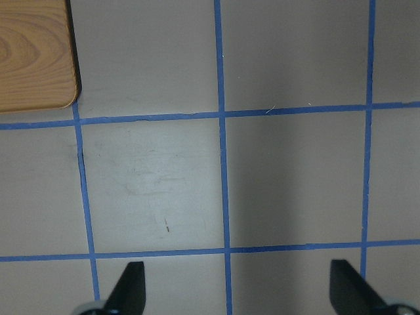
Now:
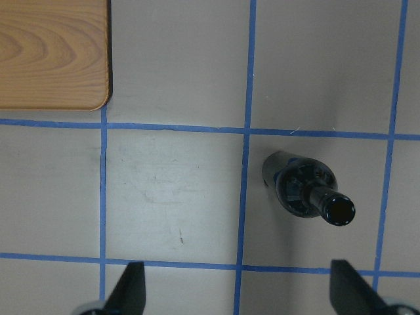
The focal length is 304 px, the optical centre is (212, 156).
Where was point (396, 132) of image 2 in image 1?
[373, 102]
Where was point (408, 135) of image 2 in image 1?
[386, 103]
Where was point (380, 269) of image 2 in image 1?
[368, 240]
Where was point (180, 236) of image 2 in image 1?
[166, 225]
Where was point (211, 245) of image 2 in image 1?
[198, 231]
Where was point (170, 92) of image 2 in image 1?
[140, 81]
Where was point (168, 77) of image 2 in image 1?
[137, 66]
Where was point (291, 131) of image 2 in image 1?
[267, 110]
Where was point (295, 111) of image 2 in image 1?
[269, 89]
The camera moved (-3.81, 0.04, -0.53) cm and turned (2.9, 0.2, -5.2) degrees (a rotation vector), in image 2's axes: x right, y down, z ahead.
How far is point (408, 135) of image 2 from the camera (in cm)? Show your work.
Same point in image 1: (386, 103)
Lens distortion: small
Without the rotation = (386, 103) rotated by (-2.9, -0.2, 5.2) degrees = (387, 135)
Parallax in x = 387 − 408 = -21 px
Pixels from centre = 387 − 212 = 175 px
Depth = (focal length × move right − pixels from centre × move ahead) ÷ parallax = (304 × (-3.81) − 175 × (-0.53)) ÷ (-21) = (-1158.24 − (-92.75)) ÷ (-21) = -1065.49 ÷ (-21) = 50.7 cm
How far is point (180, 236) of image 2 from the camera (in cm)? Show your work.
Same point in image 1: (166, 225)
Lens distortion: small
Without the rotation = (166, 225) rotated by (-2.9, -0.2, 5.2) degrees = (157, 237)
Parallax in x = 157 − 180 = -23 px
Pixels from centre = 157 − 212 = -55 px
Depth = (focal length × move right − pixels from centre × move ahead) ÷ parallax = (304 × (-3.81) − (-55) × (-0.53)) ÷ (-23) = (-1158.24 − 29.15) ÷ (-23) = -1187.39 ÷ (-23) = 51.6 cm
